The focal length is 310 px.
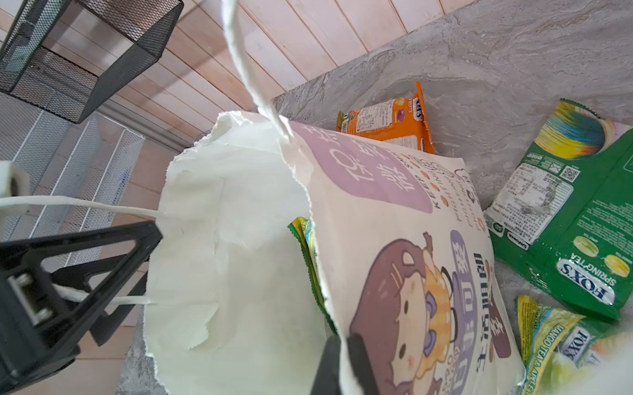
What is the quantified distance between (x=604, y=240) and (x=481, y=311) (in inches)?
6.25

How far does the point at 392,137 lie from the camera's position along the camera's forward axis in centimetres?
41.2

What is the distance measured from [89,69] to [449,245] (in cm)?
84.9

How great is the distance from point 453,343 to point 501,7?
0.45 metres

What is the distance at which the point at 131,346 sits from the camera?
74.4cm

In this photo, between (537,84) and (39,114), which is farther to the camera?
(39,114)

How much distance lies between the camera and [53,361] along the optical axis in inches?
7.64

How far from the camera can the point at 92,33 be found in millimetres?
624

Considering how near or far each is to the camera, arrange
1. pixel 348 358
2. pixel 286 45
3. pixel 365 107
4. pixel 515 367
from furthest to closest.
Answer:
pixel 286 45
pixel 365 107
pixel 515 367
pixel 348 358

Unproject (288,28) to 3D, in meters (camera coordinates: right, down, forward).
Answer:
(-0.049, -0.290, 0.552)

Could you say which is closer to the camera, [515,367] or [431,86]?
[515,367]

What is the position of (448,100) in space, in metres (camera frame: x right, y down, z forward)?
(0.187, -0.129, 0.407)

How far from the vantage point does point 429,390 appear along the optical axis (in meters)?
0.12

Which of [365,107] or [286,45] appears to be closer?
[365,107]

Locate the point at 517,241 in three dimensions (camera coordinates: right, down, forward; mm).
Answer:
(203, 41, 289)

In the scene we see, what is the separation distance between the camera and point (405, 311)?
11.7 centimetres

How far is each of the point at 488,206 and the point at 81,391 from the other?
2.725ft

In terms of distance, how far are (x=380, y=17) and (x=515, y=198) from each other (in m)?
0.36

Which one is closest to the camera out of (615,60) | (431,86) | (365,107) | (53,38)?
(615,60)

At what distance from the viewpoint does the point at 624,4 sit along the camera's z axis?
295 mm

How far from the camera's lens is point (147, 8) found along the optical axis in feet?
1.82

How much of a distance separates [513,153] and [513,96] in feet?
0.24

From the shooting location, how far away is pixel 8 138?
627mm
